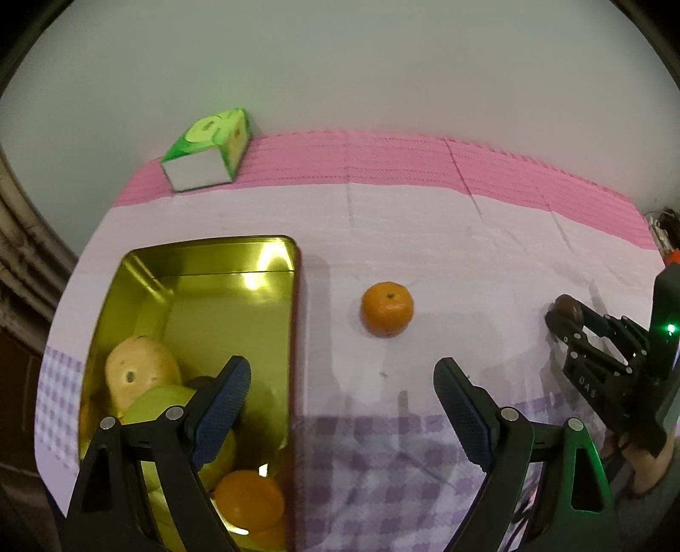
the point at x=134, y=314 / the point at x=526, y=109 distance (metres)	0.605
the point at x=301, y=228 / the point at x=554, y=283 distance (metres)	0.281
the point at x=563, y=250 / the point at x=367, y=285 distance (metres)	0.267
the point at x=526, y=109 range from camera (metres)	0.271
